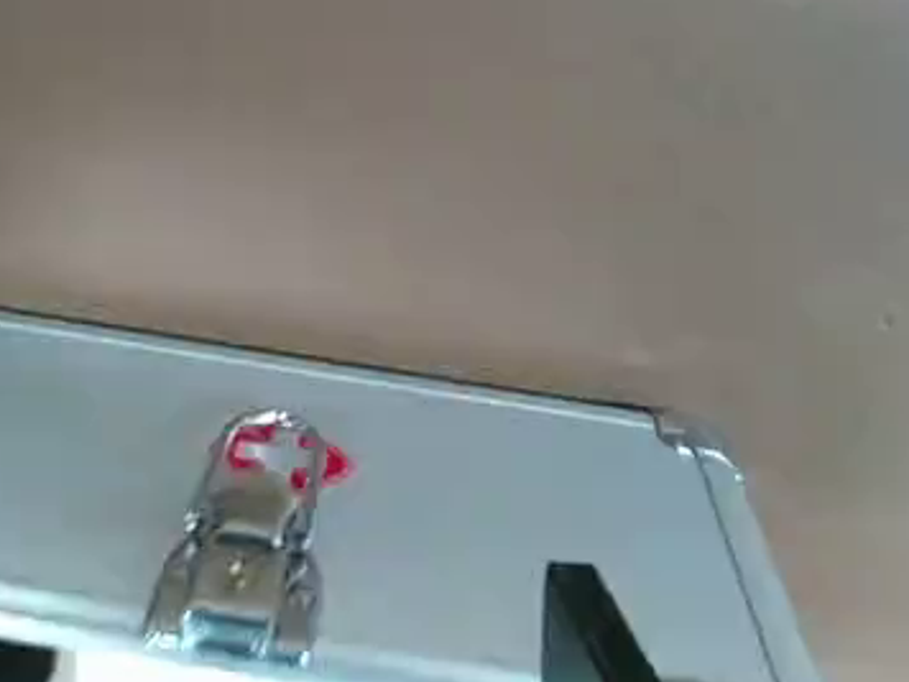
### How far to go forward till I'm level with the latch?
5.6 centimeters

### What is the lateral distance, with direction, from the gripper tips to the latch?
left 0.7 centimeters

